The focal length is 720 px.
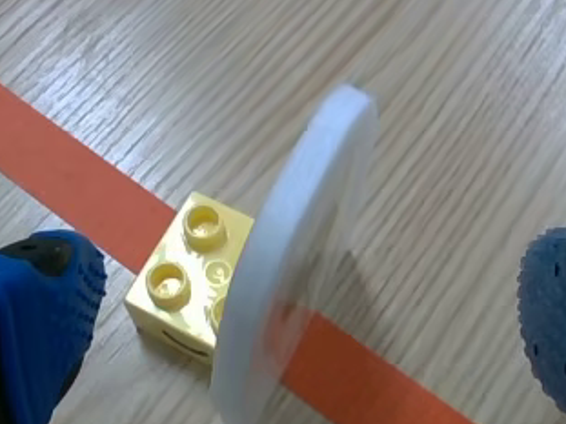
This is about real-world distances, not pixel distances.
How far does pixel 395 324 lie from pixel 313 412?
0.100 feet

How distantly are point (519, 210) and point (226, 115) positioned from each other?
0.279ft

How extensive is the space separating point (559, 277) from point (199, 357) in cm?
9.2

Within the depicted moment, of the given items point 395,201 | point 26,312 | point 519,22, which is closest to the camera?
point 26,312

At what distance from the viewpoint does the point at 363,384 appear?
175mm

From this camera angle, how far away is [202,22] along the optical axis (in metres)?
0.218

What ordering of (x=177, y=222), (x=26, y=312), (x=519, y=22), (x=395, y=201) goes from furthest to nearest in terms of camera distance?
(x=519, y=22) → (x=395, y=201) → (x=177, y=222) → (x=26, y=312)

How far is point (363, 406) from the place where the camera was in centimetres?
17.3

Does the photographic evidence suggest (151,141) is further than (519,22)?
No

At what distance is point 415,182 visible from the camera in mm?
199

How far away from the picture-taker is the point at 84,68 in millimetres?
210

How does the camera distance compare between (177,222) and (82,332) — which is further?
(177,222)

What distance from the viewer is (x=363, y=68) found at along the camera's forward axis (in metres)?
0.213

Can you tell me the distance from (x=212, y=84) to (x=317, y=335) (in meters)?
0.080

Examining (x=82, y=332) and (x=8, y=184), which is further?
(x=8, y=184)

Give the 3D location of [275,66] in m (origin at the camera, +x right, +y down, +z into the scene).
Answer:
(-0.002, -0.043, 0.212)

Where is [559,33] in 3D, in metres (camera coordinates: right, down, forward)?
(0.084, -0.054, 0.221)

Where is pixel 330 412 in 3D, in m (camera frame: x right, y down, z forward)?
(0.011, 0.049, 0.173)

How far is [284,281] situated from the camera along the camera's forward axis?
0.373ft

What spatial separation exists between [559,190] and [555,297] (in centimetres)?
9.3

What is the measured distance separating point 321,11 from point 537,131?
0.241ft

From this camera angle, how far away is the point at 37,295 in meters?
0.099

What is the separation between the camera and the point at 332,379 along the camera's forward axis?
0.176m
